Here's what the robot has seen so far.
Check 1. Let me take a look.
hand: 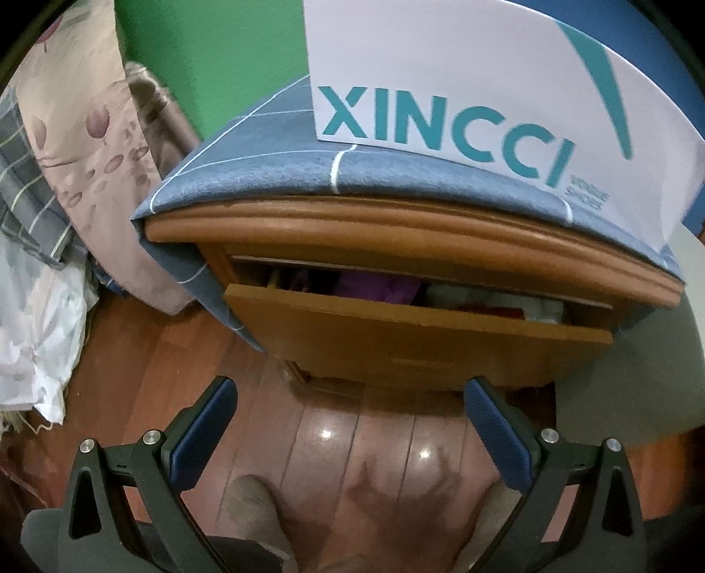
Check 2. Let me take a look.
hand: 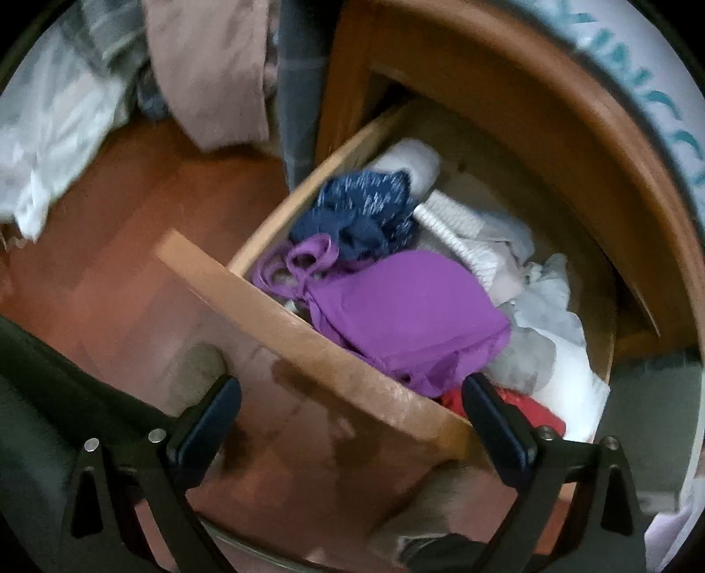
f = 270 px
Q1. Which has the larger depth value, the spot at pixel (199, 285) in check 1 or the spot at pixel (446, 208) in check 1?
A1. The spot at pixel (199, 285) in check 1.

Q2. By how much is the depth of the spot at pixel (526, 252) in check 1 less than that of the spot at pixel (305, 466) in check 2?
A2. 299 mm.

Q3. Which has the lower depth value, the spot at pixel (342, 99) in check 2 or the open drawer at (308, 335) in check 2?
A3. The open drawer at (308, 335) in check 2.

